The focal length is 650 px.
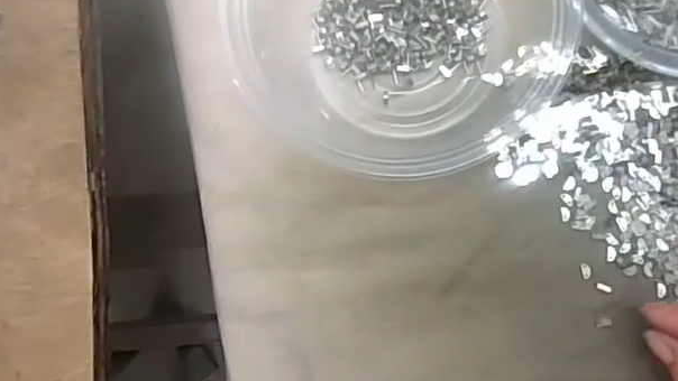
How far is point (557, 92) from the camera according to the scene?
0.284m

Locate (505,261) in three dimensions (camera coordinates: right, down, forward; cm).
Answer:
(7.5, 3.1, 28.7)

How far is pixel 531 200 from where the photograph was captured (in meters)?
0.284

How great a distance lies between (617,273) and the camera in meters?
0.279

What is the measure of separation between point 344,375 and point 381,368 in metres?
0.016

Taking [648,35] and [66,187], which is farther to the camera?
[66,187]

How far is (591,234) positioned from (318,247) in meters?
0.120

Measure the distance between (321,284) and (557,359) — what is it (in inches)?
4.20

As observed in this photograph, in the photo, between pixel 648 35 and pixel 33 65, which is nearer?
pixel 648 35

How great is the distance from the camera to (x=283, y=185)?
0.975ft

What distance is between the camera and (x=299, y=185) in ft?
0.967

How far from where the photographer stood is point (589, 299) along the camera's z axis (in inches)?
11.05

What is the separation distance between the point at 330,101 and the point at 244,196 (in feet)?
0.188

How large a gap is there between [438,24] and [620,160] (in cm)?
10.3

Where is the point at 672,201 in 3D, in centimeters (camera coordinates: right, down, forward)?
(14.7, 0.5, 27.4)

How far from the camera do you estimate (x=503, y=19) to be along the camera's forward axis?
288 mm

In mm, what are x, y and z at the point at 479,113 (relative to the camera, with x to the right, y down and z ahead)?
(64, -35, 287)

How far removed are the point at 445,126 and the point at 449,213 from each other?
0.128ft

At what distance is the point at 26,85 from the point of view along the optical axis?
0.283m

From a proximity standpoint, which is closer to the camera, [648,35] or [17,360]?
[648,35]

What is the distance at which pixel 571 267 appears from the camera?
11.11 inches
